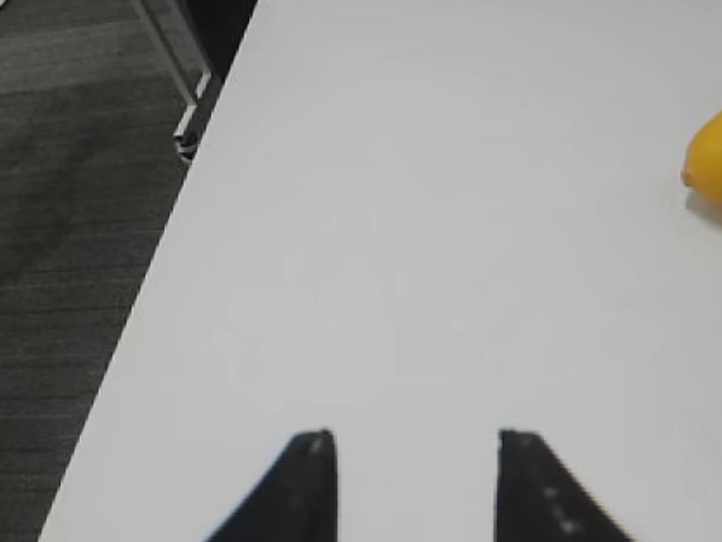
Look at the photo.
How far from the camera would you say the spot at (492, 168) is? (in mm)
451

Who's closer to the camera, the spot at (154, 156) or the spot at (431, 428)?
spot at (431, 428)

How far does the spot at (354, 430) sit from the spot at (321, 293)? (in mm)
81

